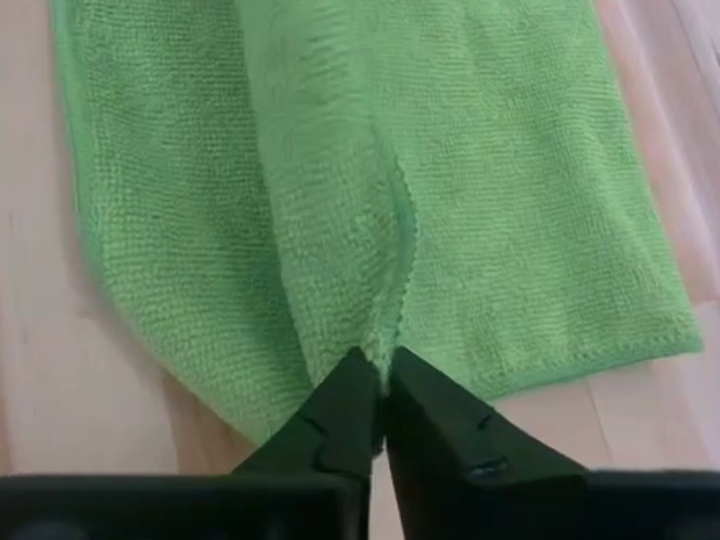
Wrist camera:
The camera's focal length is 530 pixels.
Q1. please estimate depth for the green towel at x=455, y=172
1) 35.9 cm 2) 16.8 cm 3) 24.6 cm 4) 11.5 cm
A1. 2

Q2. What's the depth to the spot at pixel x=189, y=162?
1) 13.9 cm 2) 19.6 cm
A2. 1

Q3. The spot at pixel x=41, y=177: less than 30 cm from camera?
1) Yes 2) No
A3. 1

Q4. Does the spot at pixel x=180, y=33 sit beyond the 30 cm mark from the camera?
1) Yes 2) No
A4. 2

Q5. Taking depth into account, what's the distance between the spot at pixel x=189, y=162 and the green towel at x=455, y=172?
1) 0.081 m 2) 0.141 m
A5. 1

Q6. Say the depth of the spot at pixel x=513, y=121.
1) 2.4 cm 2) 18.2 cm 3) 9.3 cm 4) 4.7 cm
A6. 2

